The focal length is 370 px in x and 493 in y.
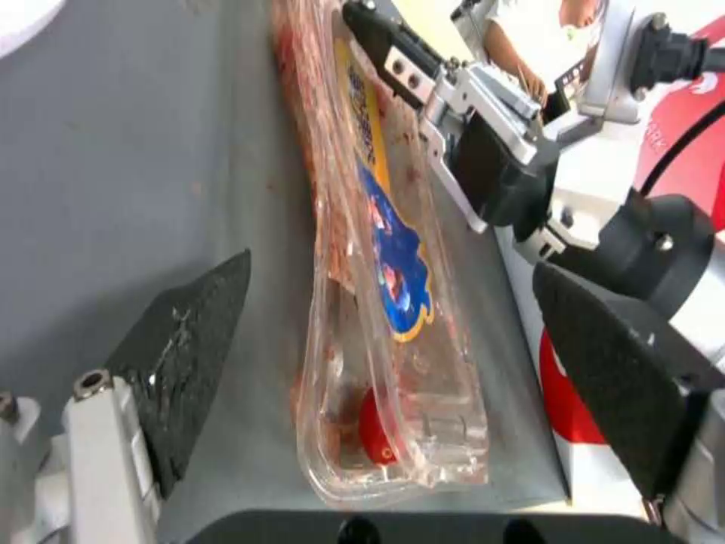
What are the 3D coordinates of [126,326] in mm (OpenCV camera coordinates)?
(-68, 11, 105)

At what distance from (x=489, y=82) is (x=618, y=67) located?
0.177ft

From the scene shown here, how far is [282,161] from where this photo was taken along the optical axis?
0.181 metres

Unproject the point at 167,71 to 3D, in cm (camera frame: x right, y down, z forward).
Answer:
(-7.8, -6.0, 14.4)

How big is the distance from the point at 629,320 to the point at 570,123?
11.0 cm

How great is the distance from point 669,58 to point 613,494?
0.261m

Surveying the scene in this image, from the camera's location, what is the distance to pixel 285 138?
0.618ft

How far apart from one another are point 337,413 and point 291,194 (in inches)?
3.27

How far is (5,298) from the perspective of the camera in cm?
8.7

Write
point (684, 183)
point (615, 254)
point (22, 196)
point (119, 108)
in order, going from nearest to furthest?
point (22, 196), point (119, 108), point (615, 254), point (684, 183)

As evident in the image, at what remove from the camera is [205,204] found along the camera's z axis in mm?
139

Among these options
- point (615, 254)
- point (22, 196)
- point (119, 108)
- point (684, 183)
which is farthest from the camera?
point (684, 183)

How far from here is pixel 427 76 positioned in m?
0.189

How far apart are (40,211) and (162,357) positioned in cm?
5.5

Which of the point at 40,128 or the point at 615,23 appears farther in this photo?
the point at 615,23

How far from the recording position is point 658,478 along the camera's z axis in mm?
77

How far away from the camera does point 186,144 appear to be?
0.140m

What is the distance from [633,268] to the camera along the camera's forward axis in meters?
0.172

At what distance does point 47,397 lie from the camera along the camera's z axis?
0.285ft

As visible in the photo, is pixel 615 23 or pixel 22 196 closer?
pixel 22 196

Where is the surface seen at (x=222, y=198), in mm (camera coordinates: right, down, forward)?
(-56, -22, 146)

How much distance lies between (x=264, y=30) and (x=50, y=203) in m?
0.140

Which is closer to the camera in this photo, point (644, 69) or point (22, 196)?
point (22, 196)
